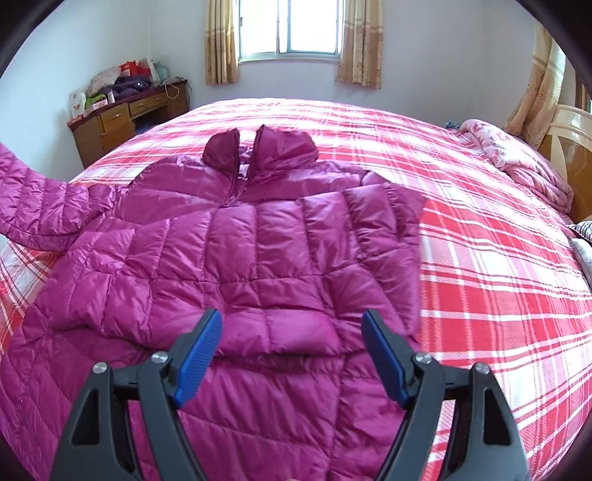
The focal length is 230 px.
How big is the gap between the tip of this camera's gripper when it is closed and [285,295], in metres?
0.030

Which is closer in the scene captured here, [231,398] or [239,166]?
[231,398]

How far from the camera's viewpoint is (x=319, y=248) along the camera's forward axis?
0.604ft

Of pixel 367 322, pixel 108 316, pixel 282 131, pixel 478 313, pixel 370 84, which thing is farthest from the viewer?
pixel 370 84

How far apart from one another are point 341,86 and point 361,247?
77.47 inches

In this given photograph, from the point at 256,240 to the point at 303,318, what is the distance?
7.9 cm

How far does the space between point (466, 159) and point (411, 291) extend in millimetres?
668

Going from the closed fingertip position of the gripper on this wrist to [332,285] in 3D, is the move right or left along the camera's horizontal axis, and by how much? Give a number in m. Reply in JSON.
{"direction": "right", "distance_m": 0.031}

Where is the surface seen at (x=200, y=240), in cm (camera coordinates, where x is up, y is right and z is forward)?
(1.1, -7.8, 19.1)

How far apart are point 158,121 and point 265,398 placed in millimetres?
2444

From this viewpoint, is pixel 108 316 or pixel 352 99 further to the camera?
pixel 352 99

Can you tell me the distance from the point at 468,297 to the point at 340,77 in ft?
6.382

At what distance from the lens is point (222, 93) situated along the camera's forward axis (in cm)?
174.6

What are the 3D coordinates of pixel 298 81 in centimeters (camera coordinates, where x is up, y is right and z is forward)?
(149.5, 7.9, 157.1)

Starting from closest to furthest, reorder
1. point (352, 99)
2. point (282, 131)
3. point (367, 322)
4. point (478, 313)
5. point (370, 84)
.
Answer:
point (367, 322) → point (478, 313) → point (282, 131) → point (370, 84) → point (352, 99)

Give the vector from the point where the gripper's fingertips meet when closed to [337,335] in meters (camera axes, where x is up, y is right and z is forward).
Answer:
(-0.017, 0.031, 0.010)

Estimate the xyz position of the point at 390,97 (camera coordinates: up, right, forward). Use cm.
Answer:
(129.8, 84.5, 142.1)

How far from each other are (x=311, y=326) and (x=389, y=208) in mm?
134

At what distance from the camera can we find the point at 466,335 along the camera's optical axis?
14.5 cm

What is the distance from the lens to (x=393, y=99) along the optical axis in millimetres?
1427

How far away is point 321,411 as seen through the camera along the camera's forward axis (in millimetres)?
108

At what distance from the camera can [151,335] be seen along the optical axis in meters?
0.131

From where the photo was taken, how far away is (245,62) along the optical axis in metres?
1.512

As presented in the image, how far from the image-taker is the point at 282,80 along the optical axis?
5.209 ft

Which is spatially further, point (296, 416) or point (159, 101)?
point (159, 101)

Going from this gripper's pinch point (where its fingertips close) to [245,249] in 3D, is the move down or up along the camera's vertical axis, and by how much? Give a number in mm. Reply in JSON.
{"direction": "up", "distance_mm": 39}

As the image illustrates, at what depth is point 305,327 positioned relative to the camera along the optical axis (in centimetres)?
14.1
